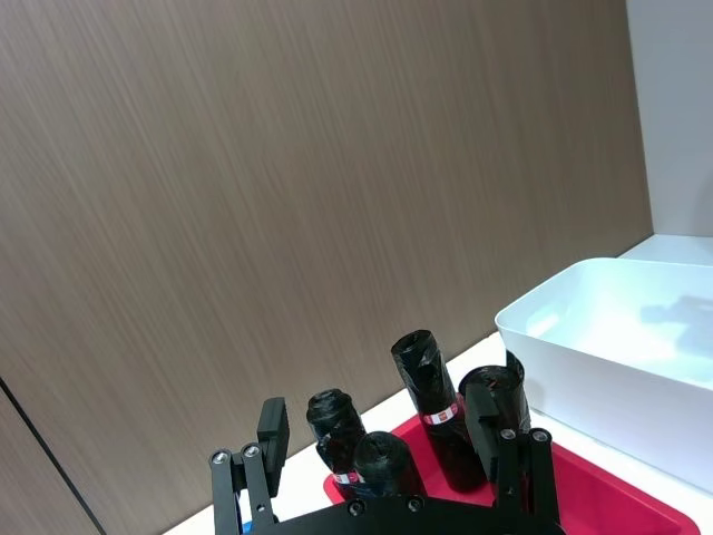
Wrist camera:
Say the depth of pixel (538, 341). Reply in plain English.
It's roughly 44.4 cm from the lens.
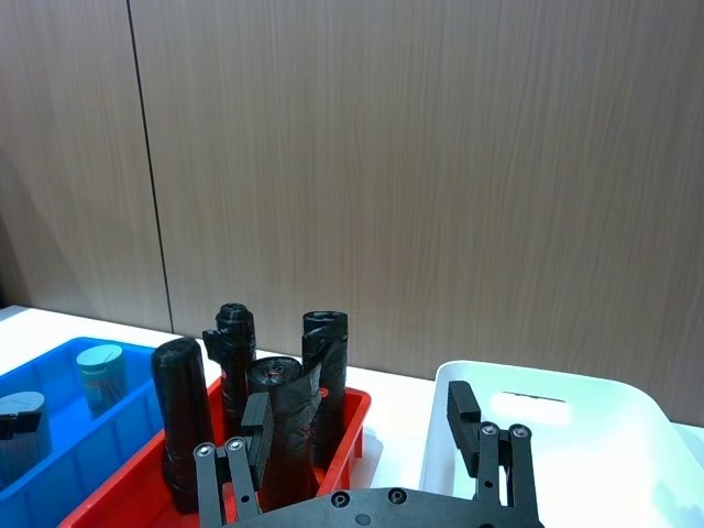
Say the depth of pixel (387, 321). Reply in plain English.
It's roughly 62.4 cm from the lens.
